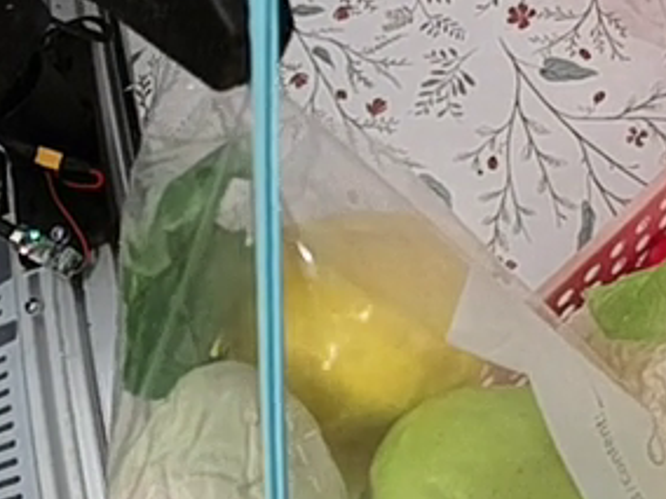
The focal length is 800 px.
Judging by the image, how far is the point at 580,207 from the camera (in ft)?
1.304

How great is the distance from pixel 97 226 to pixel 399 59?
210 millimetres

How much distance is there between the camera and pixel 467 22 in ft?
1.533

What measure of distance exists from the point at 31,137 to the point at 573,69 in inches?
12.71

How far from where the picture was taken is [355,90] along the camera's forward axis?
0.471 metres

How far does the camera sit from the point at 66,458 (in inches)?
16.29

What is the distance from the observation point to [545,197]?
1.330ft

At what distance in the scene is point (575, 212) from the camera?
15.63 inches

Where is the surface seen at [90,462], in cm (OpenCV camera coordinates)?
(-12.9, 11.8, 41.2)

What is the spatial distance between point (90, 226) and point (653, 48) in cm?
35.0

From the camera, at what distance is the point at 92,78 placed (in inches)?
20.17

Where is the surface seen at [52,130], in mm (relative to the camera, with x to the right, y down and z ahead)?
(-172, -72, 467)

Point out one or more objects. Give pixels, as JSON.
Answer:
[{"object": "zipper", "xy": [270, 286]}, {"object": "zip-top bag", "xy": [582, 368]}]

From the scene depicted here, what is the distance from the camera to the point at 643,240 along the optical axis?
31.8 cm

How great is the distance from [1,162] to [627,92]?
39.5cm
